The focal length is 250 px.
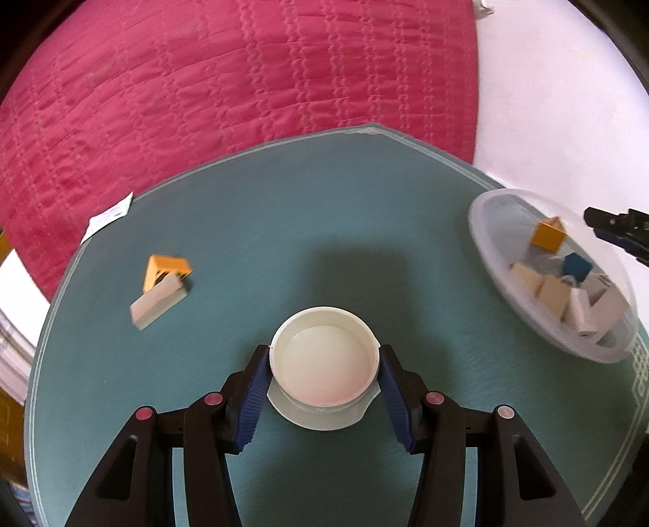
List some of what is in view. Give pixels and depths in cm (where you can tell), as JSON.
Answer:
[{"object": "dark green table", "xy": [325, 227], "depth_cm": 25.1}, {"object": "red quilted cover", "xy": [243, 81], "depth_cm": 40.8}, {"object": "pale rectangular block", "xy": [158, 304], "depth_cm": 18.5}, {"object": "shallow round white plastic cup", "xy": [325, 365], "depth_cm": 10.9}, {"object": "white paper slip", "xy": [108, 215]}]

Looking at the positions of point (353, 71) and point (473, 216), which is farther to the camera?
point (353, 71)

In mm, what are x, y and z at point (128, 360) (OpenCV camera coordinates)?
(-175, 67, 162)

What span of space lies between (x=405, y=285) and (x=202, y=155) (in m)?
0.556

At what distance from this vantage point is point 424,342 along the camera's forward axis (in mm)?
156

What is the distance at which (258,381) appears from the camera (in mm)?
93

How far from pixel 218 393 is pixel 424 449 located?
74 millimetres

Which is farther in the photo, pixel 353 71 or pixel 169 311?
pixel 353 71

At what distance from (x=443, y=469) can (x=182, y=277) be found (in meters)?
0.253

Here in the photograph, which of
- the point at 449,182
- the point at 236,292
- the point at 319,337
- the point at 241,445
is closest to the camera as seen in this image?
the point at 241,445

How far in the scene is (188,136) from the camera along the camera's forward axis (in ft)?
1.442

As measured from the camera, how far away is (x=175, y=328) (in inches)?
7.16

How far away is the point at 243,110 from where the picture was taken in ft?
1.501

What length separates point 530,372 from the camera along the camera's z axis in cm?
12.4

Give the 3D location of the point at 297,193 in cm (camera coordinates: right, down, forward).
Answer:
(-3.7, -11.8, 30.7)

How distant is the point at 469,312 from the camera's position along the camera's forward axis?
0.546 feet

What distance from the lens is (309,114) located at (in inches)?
20.47

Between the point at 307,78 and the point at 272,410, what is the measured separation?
659 millimetres
